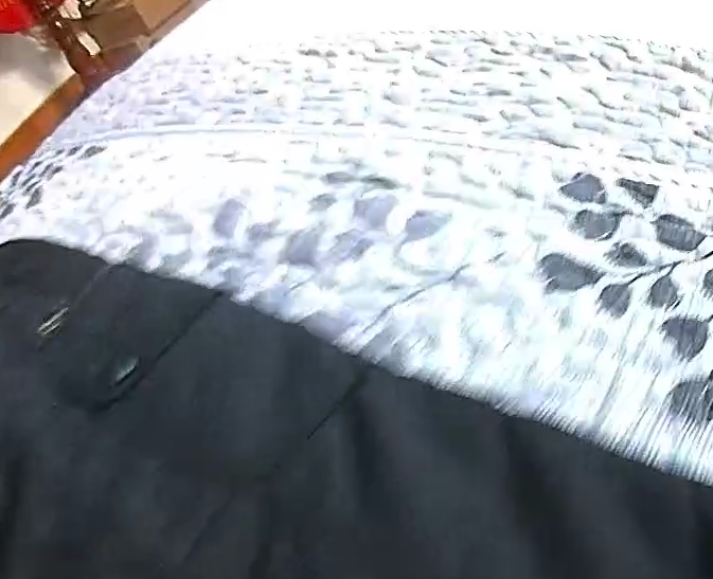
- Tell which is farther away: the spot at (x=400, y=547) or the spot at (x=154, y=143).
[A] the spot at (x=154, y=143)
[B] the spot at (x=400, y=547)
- A
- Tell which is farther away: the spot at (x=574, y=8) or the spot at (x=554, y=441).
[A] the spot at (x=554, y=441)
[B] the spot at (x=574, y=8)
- B
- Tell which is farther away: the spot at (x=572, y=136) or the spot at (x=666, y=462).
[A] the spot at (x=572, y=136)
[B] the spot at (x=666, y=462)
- A
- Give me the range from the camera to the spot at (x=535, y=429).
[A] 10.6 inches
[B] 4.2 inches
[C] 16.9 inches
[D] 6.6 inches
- D
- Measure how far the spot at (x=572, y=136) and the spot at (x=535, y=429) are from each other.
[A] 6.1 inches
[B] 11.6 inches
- A
